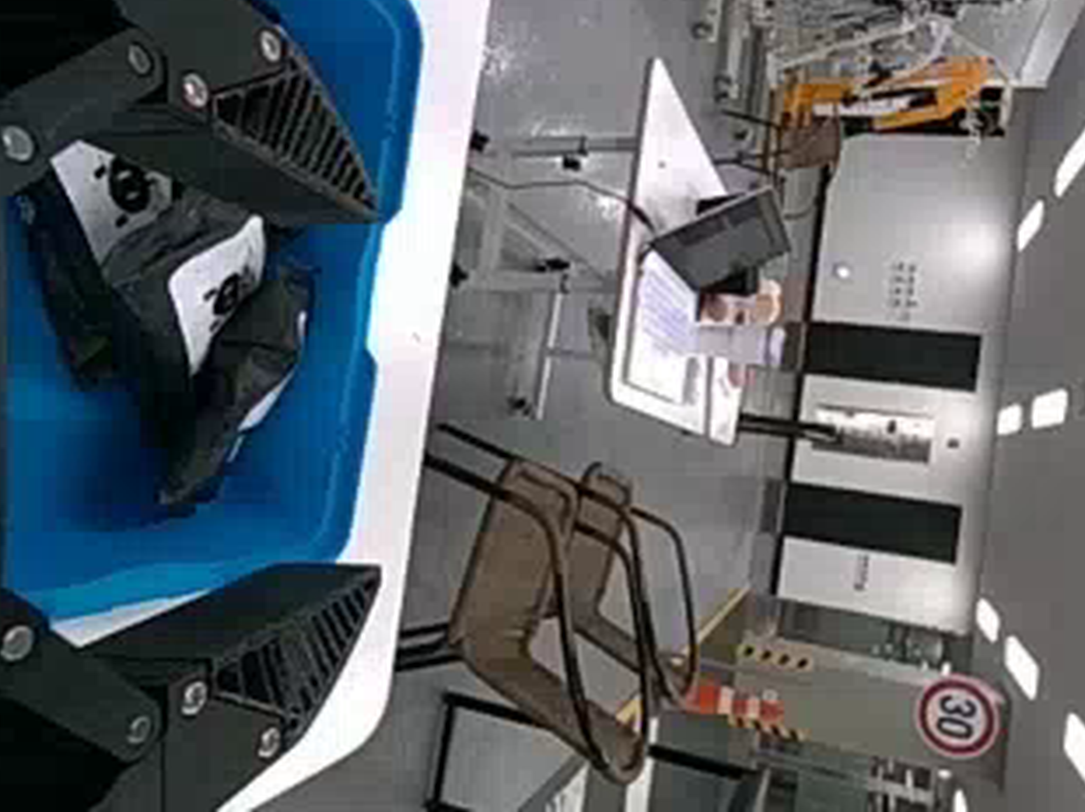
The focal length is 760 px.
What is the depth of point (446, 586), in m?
2.179
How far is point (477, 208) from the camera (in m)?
2.209
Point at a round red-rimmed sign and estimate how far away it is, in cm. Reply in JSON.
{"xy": [957, 715], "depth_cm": 444.0}
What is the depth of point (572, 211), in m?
2.836
